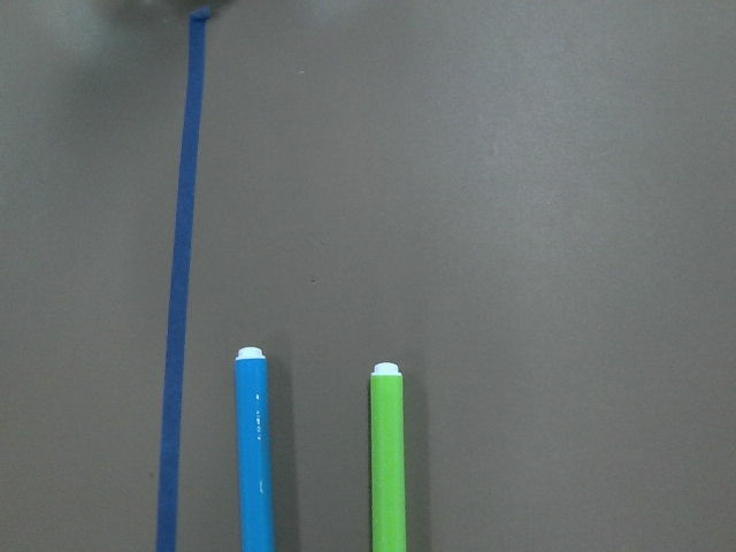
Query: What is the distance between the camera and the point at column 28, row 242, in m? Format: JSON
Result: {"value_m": 0.302}
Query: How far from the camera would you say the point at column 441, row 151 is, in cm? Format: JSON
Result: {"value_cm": 29.2}
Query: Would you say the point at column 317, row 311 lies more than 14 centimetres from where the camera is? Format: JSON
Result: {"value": true}
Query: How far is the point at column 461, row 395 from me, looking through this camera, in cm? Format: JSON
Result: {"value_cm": 26.2}
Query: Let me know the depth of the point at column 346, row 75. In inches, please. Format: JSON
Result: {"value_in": 12.2}
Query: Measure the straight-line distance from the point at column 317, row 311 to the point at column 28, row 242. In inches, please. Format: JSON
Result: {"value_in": 6.8}
